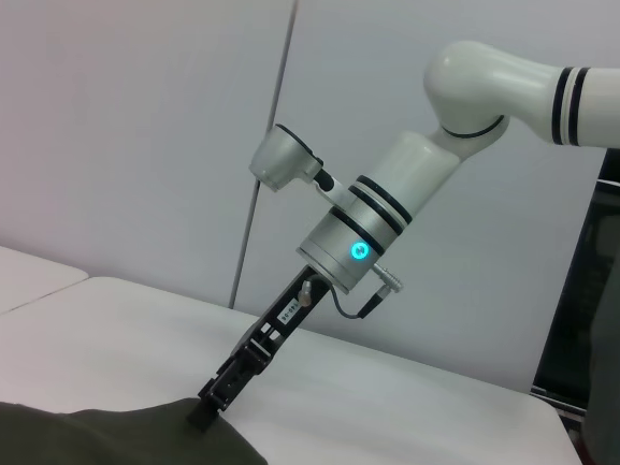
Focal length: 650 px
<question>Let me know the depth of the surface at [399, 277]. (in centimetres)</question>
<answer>79.3 centimetres, roughly.</answer>
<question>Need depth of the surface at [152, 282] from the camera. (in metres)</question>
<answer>Approximately 0.839 metres.</answer>
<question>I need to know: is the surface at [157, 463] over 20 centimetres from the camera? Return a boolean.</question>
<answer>true</answer>
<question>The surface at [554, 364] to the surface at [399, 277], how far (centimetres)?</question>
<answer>It comes to 96.2 centimetres.</answer>
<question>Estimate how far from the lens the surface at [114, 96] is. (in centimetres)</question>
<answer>Roughly 80.6 centimetres from the viewpoint.</answer>
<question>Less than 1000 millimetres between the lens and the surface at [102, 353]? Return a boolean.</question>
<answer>true</answer>
